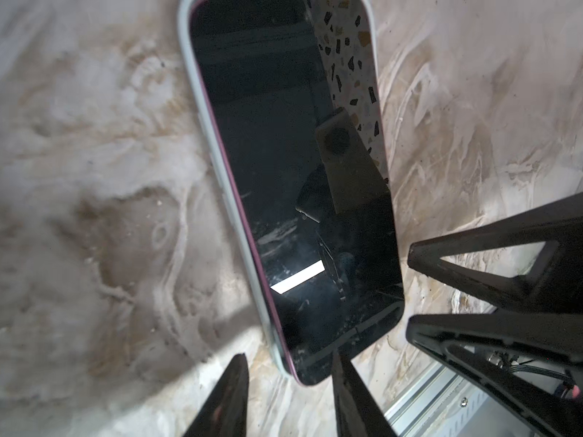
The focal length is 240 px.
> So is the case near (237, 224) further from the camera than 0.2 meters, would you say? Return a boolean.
false
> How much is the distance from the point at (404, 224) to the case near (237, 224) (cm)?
10.9 centimeters
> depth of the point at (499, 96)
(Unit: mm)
181 millimeters
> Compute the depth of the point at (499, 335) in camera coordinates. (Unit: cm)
8.2 centimeters
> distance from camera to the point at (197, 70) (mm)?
81 millimeters
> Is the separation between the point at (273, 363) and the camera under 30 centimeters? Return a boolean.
true
